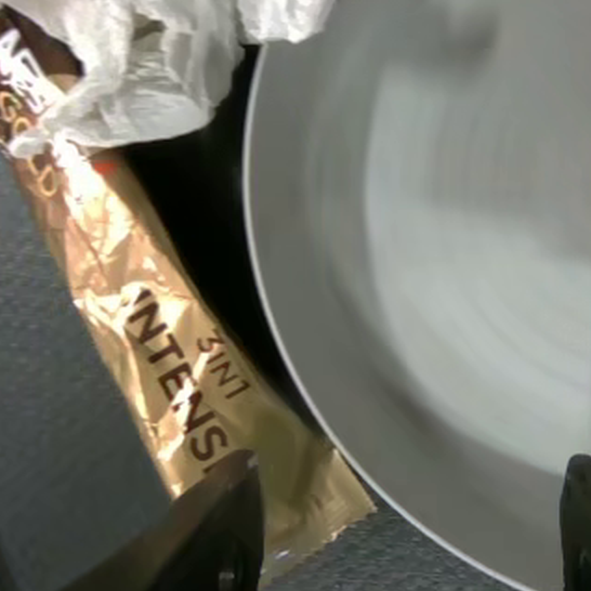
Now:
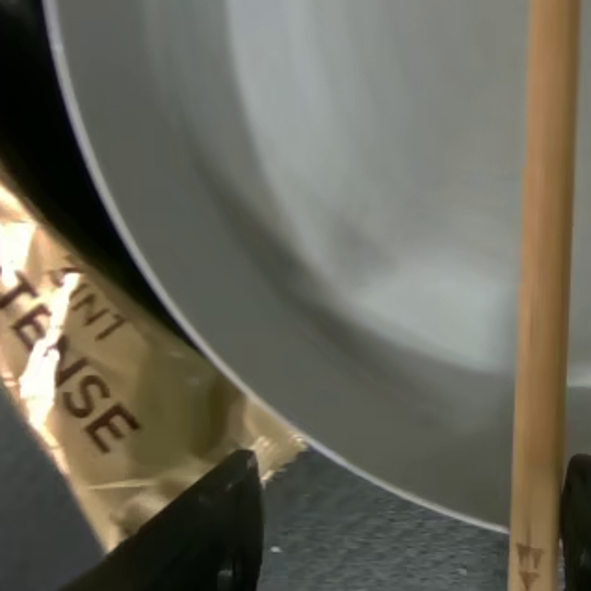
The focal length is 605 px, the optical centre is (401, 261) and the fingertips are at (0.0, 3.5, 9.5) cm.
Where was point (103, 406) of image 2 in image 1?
[220, 452]
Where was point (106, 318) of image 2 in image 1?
[235, 382]
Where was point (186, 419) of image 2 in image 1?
[282, 472]
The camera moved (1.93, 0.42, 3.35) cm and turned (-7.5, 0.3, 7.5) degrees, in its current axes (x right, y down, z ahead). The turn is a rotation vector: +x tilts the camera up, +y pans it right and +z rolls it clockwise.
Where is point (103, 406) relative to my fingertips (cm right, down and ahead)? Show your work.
Match in image 1: (220, 452)
Lens distortion: small
Corrected for the turn = (220, 452) rotated by (7.5, -0.3, -7.5) degrees = (243, 389)
Shift in x = 243 − 103 = 140 px
Pixels from centre = 243 − 401 = -158 px
Depth = (focal length × move right − pixels from centre × move ahead) ÷ shift = (605 × 1.93 − (-158) × 3.35) ÷ 140 = (1167.65 − (-529.3)) ÷ 140 = 1696.95 ÷ 140 = 12.1 cm
Right of the camera = (x − centre x) × depth ÷ focal length = (103 − 401) × 12.1 ÷ 605 = -6.0 cm
Down from the camera = (y − centre y) × depth ÷ focal length = (406 − 261) × 12.1 ÷ 605 = 2.9 cm
Offset = (right, down, depth) − fingertips = (-6.0, 2.9, 12.1) − (0.0, 3.5, 9.5) = (-6.0, -0.6, 2.6) cm
Would the fingertips close on that exact spot? no
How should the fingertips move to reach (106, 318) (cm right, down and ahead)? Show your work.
Match in image 1: (235, 382)
Lens distortion: small
Corrected for the turn = (235, 382) rotated by (7.5, -0.3, -7.5) degrees = (247, 322)
Shift in x = 247 − 106 = 141 px
Pixels from centre = 247 − 401 = -154 px
Depth = (focal length × move right − pixels from centre × move ahead) ÷ shift = (605 × 1.93 − (-154) × 3.35) ÷ 141 = (1167.65 − (-515.9)) ÷ 141 = 1683.55 ÷ 141 = 11.9 cm
Right of the camera = (x − centre x) × depth ÷ focal length = (106 − 401) × 11.9 ÷ 605 = -5.8 cm
Down from the camera = (y − centre y) × depth ÷ focal length = (318 − 261) × 11.9 ÷ 605 = 1.1 cm
Offset = (right, down, depth) − fingertips = (-5.8, 1.1, 11.9) − (0.0, 3.5, 9.5) = (-5.8, -2.4, 2.4) cm
Would the fingertips close on that exact spot? no
